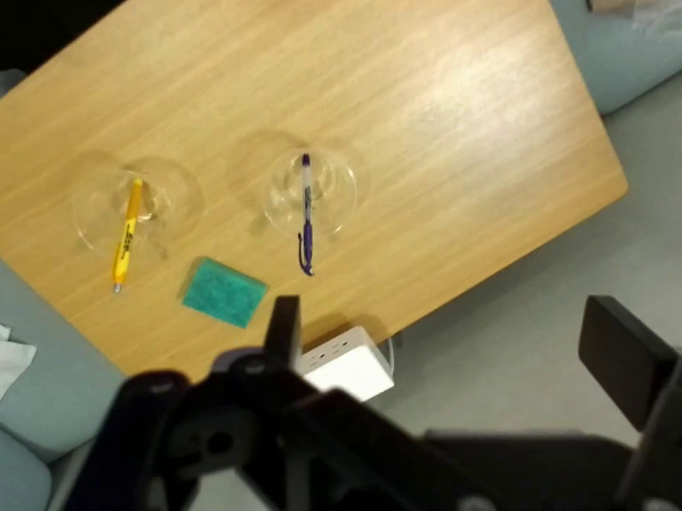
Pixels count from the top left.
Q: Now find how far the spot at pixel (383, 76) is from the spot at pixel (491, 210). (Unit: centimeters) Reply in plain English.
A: Measured point to point, the spot at pixel (491, 210) and the spot at pixel (383, 76) are 20.8 cm apart.
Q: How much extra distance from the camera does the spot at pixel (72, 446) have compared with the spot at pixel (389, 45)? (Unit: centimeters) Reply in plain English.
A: The distance from the camera to the spot at pixel (72, 446) exceeds that to the spot at pixel (389, 45) by 52.5 cm.
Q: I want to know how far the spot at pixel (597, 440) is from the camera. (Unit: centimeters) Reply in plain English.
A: Seen from the camera, the spot at pixel (597, 440) lies at a depth of 9.5 cm.
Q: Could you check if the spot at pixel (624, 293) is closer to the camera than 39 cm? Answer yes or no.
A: No
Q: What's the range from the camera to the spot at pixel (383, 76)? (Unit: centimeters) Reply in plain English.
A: Looking through the camera, the spot at pixel (383, 76) is about 55.1 cm away.
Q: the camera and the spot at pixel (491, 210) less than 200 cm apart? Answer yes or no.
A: Yes
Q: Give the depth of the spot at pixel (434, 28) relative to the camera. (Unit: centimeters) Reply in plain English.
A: The camera sees the spot at pixel (434, 28) at a depth of 53.5 cm.
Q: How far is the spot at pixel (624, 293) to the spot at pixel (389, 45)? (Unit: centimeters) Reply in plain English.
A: The spot at pixel (624, 293) and the spot at pixel (389, 45) are 42.7 cm apart.
